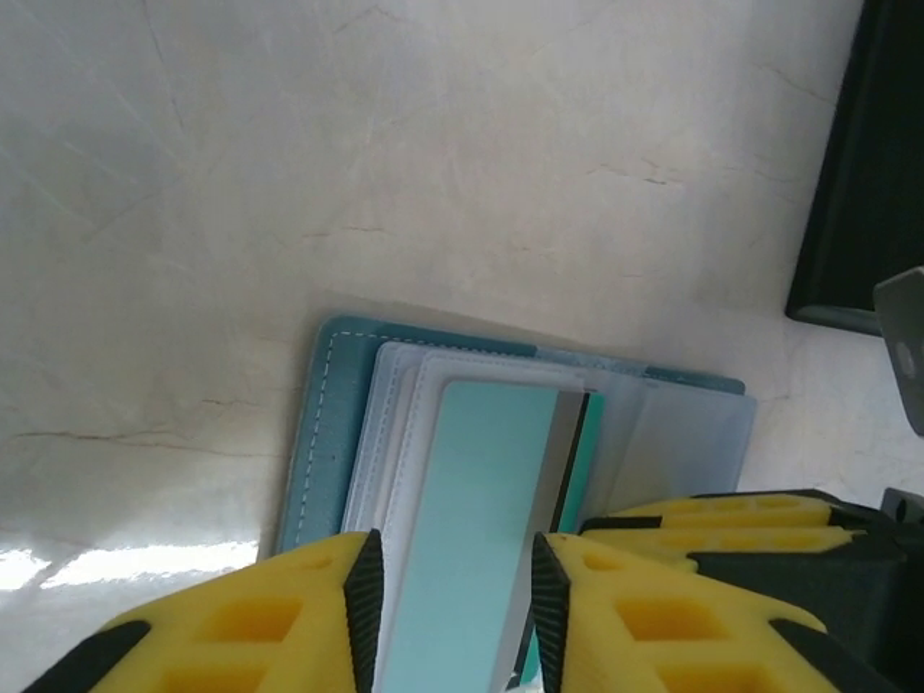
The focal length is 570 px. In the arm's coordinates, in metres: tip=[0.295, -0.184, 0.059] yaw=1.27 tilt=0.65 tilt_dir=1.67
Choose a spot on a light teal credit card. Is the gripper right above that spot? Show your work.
Light teal credit card: at (484, 493)
Where the gripper would land: (372, 493)
Offset right in the picture ≈ 0.029 m
Offset up in the picture ≈ -0.008 m
Picture right, in the arm's axes = (cos(yaw), sin(yaw)) = (cos(1.27), sin(1.27)) = (0.296, 0.955)
Picture up, in the arm's axes = (-sin(yaw), cos(yaw)) = (-0.955, 0.296)
Move = offset right · picture right + offset up · picture up = 0.029 · (0.296, 0.955) + (-0.008) · (-0.955, 0.296) = (0.016, 0.025) m
Goal = tip + move = (0.295, -0.184) + (0.016, 0.025) = (0.311, -0.159) m
Distance to move = √(0.016² + 0.025²) = 0.030 m
Lined up (within 0.02 m)? 0.030 ≥ 0.02, so no
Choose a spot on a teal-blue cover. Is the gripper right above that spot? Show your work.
Teal-blue cover: at (306, 435)
Where the gripper would land: (372, 493)
Offset right in the picture ≈ -0.010 m
Offset up in the picture ≈ 0.014 m
Picture right, in the arm's axes = (cos(yaw), sin(yaw)) = (cos(1.27), sin(1.27)) = (0.296, 0.955)
Picture up, in the arm's axes = (-sin(yaw), cos(yaw)) = (-0.955, 0.296)
Move = offset right · picture right + offset up · picture up = -0.010 · (0.296, 0.955) + 0.014 · (-0.955, 0.296) = (-0.016, -0.005) m
Goal = tip + move = (0.295, -0.184) + (-0.016, -0.005) = (0.279, -0.189) m
Distance to move = √((-0.016)² + (-0.005)²) = 0.017 m
Lined up (within 0.02 m)? 0.017 < 0.02, so yes
